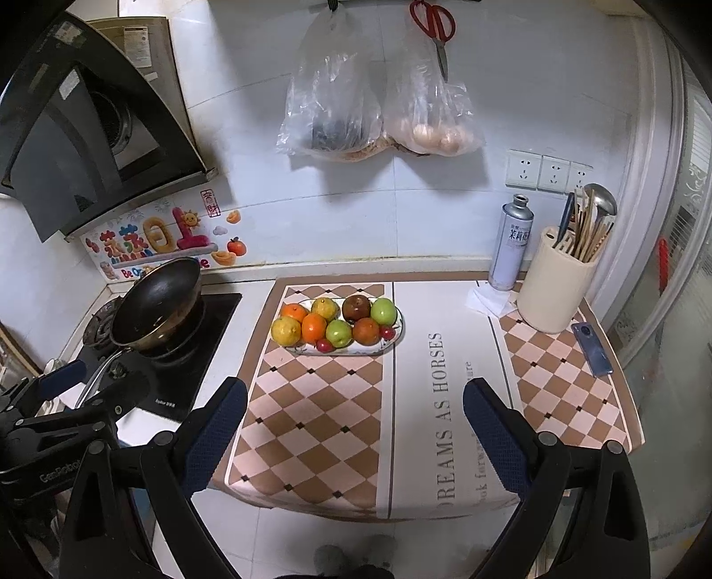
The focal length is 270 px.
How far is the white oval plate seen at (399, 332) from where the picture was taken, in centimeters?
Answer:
56.1 cm
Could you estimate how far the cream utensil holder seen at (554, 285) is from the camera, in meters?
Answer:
0.455 m
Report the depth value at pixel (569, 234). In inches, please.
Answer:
17.3 in
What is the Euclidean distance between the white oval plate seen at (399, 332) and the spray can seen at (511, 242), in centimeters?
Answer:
33.5 cm
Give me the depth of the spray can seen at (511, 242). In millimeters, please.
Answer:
549 mm
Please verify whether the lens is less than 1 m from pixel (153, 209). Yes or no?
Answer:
Yes
